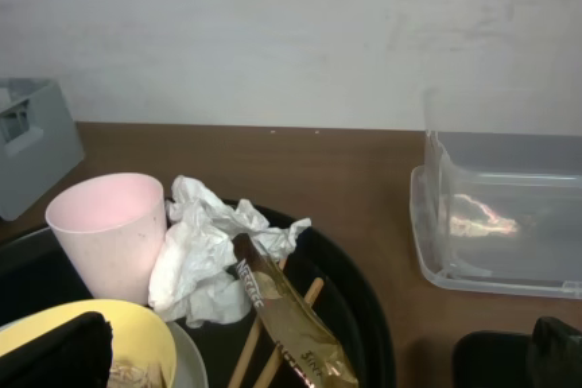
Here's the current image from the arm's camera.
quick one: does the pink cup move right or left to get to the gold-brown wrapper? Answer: Right
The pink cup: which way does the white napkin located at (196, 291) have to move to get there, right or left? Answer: Left
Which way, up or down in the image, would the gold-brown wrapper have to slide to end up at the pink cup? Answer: Up
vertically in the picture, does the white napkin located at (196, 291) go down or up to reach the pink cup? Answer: Up
